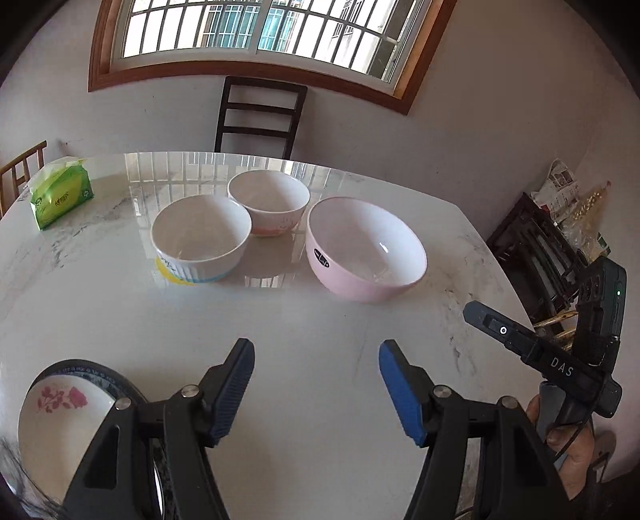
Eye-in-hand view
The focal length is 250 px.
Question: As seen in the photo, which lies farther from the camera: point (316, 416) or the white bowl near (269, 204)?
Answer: white bowl near (269, 204)

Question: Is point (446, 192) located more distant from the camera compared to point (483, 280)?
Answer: Yep

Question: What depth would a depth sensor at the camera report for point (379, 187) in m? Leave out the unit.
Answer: 0.548

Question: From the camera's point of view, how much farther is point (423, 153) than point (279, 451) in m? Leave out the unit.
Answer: 0.971

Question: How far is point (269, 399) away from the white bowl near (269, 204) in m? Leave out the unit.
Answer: 0.276

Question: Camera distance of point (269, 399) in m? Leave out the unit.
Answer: 0.199

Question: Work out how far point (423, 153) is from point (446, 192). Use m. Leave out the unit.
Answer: 0.372

